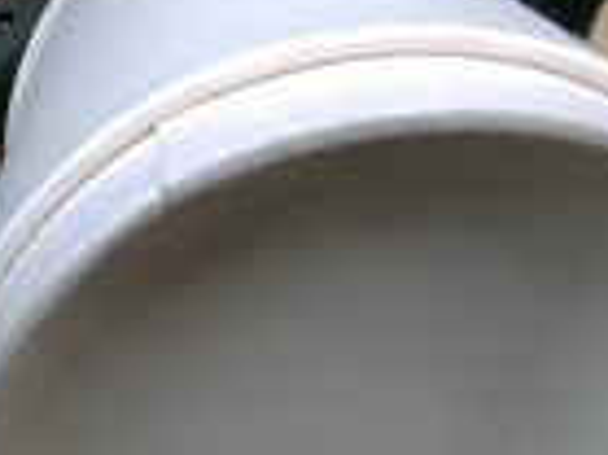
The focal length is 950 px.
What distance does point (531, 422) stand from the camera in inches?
2.55

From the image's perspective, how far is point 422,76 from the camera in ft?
0.180

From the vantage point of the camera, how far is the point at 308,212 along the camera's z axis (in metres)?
0.058

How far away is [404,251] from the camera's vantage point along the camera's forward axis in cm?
6.0

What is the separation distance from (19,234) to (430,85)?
2.6 cm

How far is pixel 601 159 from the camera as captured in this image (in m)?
0.056

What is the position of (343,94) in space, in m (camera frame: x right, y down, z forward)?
(0.002, -0.007, 0.054)

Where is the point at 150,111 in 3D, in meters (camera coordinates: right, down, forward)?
(-0.009, -0.007, 0.057)

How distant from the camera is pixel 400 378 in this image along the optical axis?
6.3 centimetres

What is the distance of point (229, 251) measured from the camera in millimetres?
58

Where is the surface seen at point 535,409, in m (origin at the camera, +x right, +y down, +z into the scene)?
(0.015, 0.012, 0.064)

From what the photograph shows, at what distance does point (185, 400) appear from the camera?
0.061 metres

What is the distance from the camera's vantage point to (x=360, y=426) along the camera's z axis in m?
0.063

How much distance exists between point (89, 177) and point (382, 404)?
24mm
